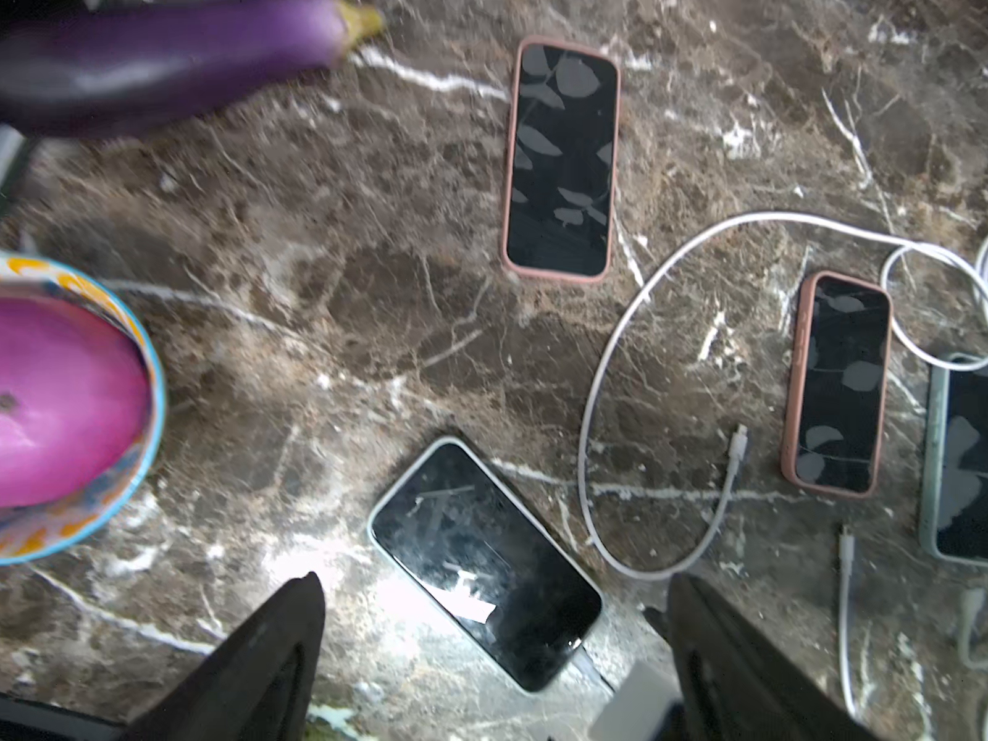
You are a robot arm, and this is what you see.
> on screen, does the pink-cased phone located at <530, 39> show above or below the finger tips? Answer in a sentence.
In the image, the pink-cased phone located at <530, 39> is above the finger tips.
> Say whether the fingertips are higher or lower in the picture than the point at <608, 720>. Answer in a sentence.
The fingertips are higher in the picture.
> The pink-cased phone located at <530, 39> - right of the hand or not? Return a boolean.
True
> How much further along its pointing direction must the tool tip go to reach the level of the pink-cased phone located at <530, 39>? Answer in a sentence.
The forward offset of the pink-cased phone located at <530, 39> from the gripper's fingertips along the approach axis is 289 mm.
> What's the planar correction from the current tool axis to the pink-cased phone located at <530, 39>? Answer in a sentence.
The in-plane displacement from the gripper axis to the pink-cased phone located at <530, 39> amounts to 26 mm to the right and 143 mm up.
